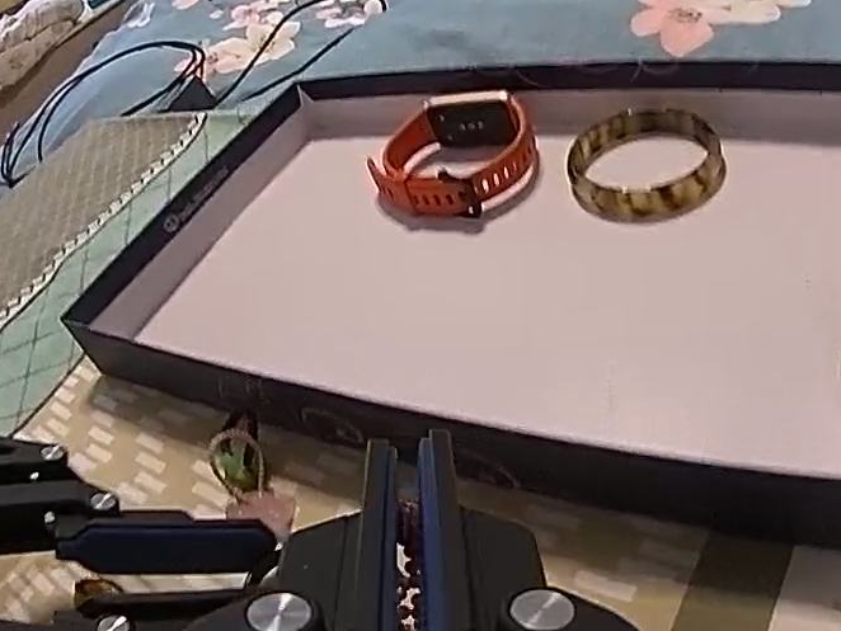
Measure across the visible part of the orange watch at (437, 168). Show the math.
Real span ≈ 7.2 cm
Edge pixels: (390, 203), (522, 108)
Span in pixels = √((522 − 390)² + (203 − 108)²) = 163 px
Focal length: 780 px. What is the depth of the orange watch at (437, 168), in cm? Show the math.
Distance from the camera = focal length × real span ÷ span in pixels = 780 × 7.2 ÷ 163 = 34.5 cm
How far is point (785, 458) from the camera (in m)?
0.19
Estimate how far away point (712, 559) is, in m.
0.17
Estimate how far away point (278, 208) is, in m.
0.38
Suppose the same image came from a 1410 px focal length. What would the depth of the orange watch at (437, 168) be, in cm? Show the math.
Distance from the camera = focal length × real span ÷ span in pixels = 1410 × 7.2 ÷ 163 = 62.3 cm
